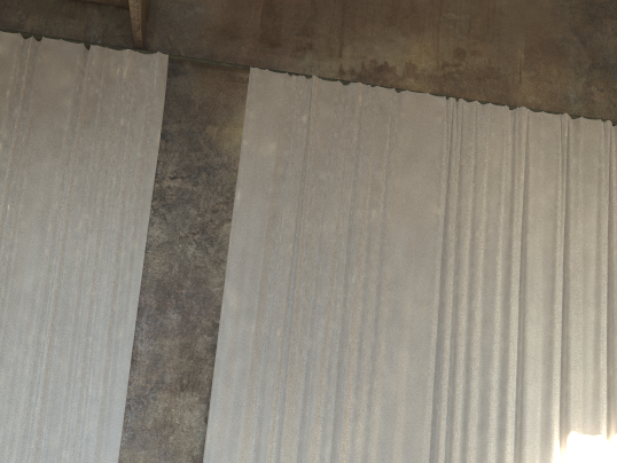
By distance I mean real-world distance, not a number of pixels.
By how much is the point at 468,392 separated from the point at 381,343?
3.85ft

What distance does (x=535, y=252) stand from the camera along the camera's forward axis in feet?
40.9

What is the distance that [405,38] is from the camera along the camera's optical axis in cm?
1379

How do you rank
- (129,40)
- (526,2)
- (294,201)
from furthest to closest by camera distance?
1. (526,2)
2. (129,40)
3. (294,201)

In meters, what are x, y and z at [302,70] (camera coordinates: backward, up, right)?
(-13.43, 1.97, -0.06)

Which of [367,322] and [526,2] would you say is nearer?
[367,322]

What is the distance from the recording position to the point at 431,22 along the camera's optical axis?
1394cm

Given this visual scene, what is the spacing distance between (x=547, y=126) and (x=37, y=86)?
625 centimetres

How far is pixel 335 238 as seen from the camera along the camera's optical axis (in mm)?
12229

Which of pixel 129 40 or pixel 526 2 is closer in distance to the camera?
pixel 129 40

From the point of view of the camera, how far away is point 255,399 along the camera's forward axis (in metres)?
11.4

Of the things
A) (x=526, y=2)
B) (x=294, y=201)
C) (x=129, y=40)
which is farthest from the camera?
(x=526, y=2)

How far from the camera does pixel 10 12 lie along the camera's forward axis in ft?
43.8

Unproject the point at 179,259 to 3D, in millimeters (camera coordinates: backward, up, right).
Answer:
(-12152, -347, -1505)

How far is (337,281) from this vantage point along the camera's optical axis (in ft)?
39.6

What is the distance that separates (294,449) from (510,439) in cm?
255

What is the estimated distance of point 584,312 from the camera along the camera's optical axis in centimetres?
1220

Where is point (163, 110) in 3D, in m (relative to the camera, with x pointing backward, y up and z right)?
(-12.80, 1.39, -1.71)

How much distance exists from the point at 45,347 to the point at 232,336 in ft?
6.71

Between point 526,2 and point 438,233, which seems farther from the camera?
point 526,2

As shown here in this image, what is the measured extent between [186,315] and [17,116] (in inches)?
119

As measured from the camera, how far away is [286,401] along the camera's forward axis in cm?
1131

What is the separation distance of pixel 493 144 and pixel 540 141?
0.63 m
